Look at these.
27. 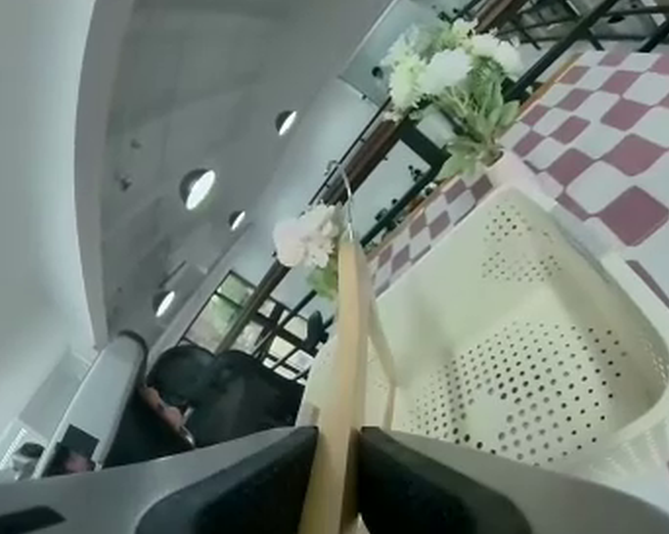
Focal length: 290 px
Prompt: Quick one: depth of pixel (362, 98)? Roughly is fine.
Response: 496 centimeters

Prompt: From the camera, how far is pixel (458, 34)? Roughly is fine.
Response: 32 centimeters

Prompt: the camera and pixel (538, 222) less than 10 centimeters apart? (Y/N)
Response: N

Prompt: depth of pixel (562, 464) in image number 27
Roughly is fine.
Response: 18 centimeters

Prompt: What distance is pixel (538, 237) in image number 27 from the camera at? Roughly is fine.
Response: 28 centimeters

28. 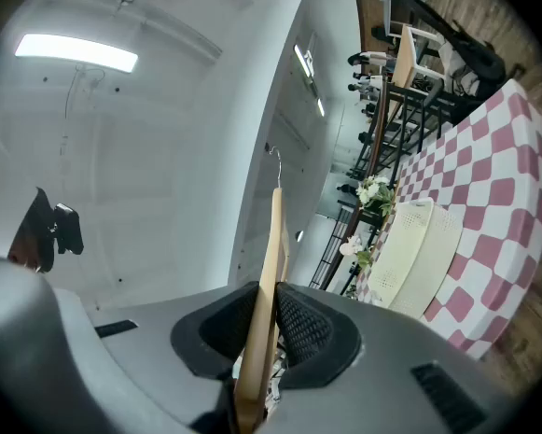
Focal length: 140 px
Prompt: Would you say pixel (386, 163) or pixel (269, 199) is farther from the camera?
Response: Pixel (269, 199)

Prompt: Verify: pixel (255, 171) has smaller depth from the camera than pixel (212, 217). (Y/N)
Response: Y

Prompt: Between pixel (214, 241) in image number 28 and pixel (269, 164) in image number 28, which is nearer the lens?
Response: Pixel (214, 241) in image number 28

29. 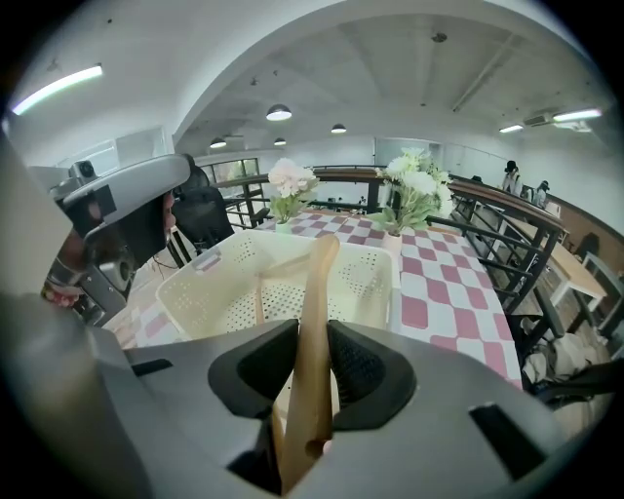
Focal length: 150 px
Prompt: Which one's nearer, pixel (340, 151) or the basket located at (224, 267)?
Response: The basket located at (224, 267)

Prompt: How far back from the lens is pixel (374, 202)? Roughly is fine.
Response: 83 centimeters

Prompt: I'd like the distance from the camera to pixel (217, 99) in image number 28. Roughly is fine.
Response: 157 centimeters

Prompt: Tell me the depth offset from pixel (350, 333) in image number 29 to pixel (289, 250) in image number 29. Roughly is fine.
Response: 24 centimeters

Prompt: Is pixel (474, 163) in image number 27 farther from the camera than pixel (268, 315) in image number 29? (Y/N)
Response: Y

